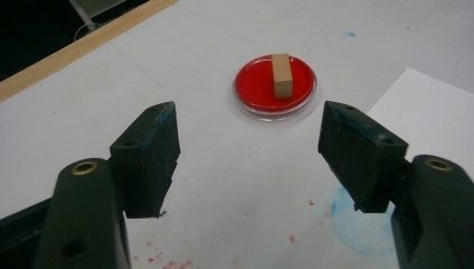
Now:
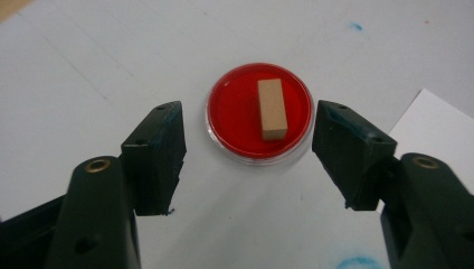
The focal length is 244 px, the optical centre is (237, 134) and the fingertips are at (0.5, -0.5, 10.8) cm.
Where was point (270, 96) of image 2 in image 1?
[279, 62]
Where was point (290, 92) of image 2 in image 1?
[297, 70]
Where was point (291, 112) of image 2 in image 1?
[297, 80]
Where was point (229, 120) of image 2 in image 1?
[250, 89]
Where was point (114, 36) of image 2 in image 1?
[170, 50]
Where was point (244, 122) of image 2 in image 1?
[261, 90]
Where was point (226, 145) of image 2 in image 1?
[247, 103]
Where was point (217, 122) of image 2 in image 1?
[241, 90]
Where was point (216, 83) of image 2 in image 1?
[241, 68]
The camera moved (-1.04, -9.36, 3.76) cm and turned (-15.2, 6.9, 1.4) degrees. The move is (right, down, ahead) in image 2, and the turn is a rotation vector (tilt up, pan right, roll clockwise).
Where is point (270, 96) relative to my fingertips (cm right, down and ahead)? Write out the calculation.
Same point in image 1: (279, 62)
Lens distortion: small
With the camera's turn undone = (279, 62) rotated by (15.2, -6.9, -1.4) degrees = (250, -16)
Shift in y = -16 - 96 = -112 px
Pixels from centre = -16 - 134 = -150 px
Depth = (focal length * move down - pixels from centre * move ahead) / shift = (244 * (-9.36) - (-150) * 3.76) / (-112) = (-2283.84 - (-564)) / (-112) = -1719.84 / (-112) = 15.4 cm
Right of the camera = (x - centre x) * depth / focal length = (270 - 237) * 15.4 / 244 = 2.1 cm
Down from the camera = (y - centre y) * depth / focal length = (96 - 134) * 15.4 / 244 = -2.4 cm
From the fingertips = (right, down, depth) - fingertips = (2.1, -2.4, 15.4) - (0.5, -0.5, 10.8) = (1.6, -1.9, 4.6) cm
Would the fingertips close on that exact spot? no
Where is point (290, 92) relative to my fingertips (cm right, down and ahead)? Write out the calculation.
Same point in image 1: (297, 70)
Lens distortion: small
With the camera's turn undone = (297, 70) rotated by (15.2, -6.9, -1.4) degrees = (269, -5)
Shift in y = -5 - 92 = -97 px
Pixels from centre = -5 - 134 = -139 px
Depth = (focal length * move down - pixels from centre * move ahead) / shift = (244 * (-9.36) - (-139) * 3.76) / (-97) = (-2283.84 - (-522.64)) / (-97) = -1761.2 / (-97) = 18.2 cm
Right of the camera = (x - centre x) * depth / focal length = (290 - 237) * 18.2 / 244 = 4.0 cm
Down from the camera = (y - centre y) * depth / focal length = (92 - 134) * 18.2 / 244 = -3.1 cm
From the fingertips = (right, down, depth) - fingertips = (4.0, -3.1, 18.2) - (0.5, -0.5, 10.8) = (3.5, -2.6, 7.4) cm
Would the fingertips close on that exact spot? no
